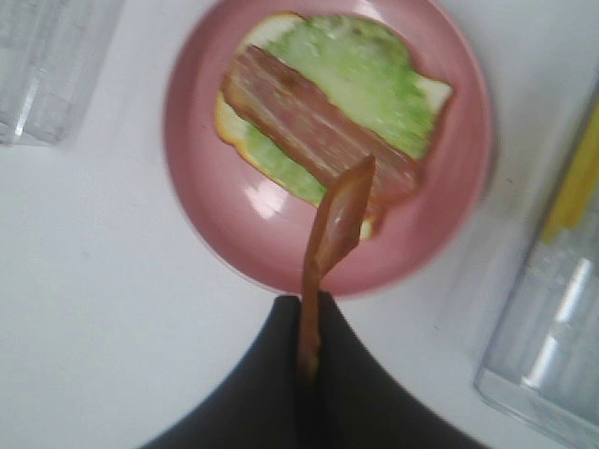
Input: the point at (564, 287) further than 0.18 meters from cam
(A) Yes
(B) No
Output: (A)
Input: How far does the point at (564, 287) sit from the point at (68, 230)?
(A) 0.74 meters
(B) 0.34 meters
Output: (B)
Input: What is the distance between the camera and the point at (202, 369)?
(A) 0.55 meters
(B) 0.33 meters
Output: (B)
